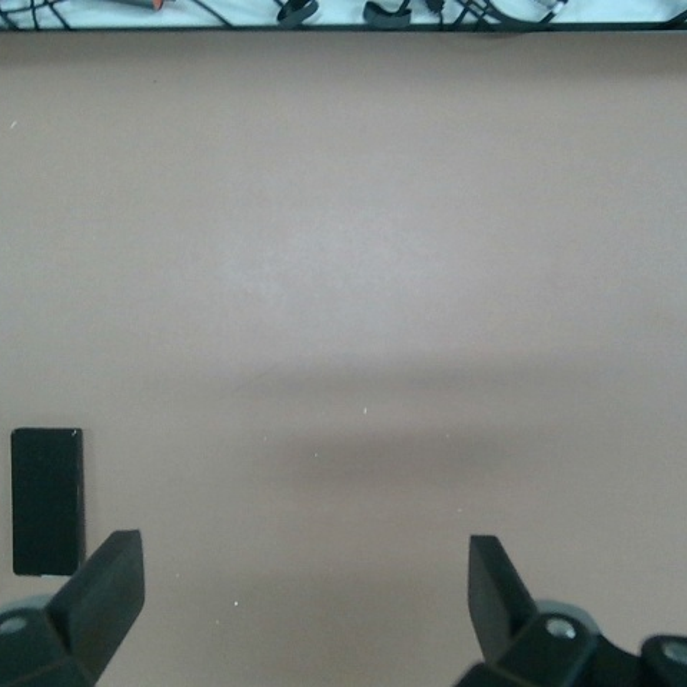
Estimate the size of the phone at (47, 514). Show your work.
Actual size ~ 15.8 cm
Edge pixels: (46, 428), (49, 575)
Size in the image = sqrt((49 - 46)**2 + (575 - 428)**2) = 147 px
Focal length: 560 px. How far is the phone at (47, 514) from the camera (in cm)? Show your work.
Depth = focal length * actual size / size in the image = 560 * 15.8 / 147 = 60.2 cm
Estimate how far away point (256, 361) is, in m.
0.569
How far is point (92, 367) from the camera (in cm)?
57.2
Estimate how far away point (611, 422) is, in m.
0.570
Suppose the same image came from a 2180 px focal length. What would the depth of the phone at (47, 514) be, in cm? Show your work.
Depth = focal length * actual size / size in the image = 2180 * 15.8 / 147 = 234.3 cm
